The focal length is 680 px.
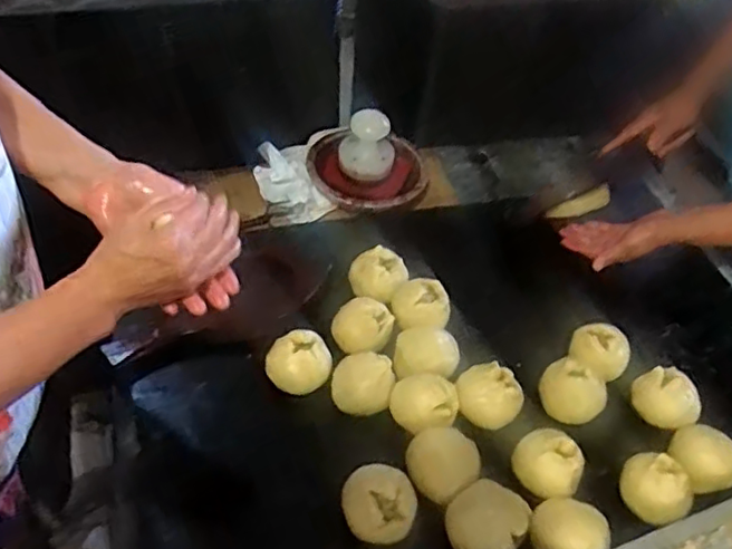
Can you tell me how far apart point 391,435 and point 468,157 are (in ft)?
1.96

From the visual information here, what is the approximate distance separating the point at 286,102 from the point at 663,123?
577 millimetres

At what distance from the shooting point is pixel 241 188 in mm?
1092

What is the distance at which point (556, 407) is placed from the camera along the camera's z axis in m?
0.79

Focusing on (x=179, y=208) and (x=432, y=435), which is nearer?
(x=179, y=208)

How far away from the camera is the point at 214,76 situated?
3.366ft

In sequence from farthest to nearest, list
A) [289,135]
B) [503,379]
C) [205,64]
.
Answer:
[289,135], [205,64], [503,379]

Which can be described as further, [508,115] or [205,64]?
[508,115]

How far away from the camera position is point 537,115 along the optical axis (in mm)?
1232

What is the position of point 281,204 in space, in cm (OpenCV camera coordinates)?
(-12.7, -10.6, 103.5)

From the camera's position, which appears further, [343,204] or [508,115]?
[508,115]

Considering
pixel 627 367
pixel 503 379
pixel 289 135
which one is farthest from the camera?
pixel 289 135

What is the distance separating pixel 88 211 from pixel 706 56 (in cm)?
92.5

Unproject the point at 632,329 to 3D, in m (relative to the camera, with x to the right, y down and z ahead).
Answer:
(0.363, 0.075, 0.926)

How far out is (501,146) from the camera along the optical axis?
1.24 metres

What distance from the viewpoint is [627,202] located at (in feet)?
3.83

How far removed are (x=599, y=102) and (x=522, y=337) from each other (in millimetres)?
510

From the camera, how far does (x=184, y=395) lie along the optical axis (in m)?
0.81

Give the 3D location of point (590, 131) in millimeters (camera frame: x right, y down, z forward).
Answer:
(406, -259, 1227)

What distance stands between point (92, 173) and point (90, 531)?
941 mm

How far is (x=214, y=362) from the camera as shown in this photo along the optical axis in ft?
2.75

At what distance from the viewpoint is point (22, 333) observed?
1.666 feet

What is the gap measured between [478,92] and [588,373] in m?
0.60
